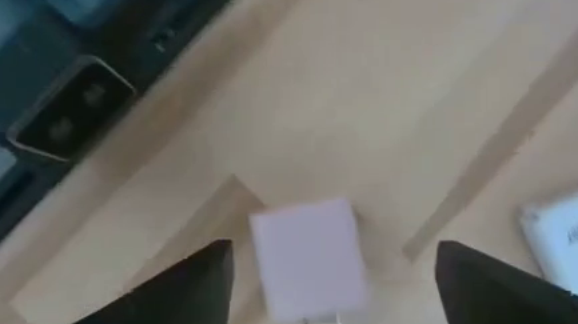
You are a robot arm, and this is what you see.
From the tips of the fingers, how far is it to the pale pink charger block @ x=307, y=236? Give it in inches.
2.3

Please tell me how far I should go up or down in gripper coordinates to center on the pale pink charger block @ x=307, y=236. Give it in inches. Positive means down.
0.9

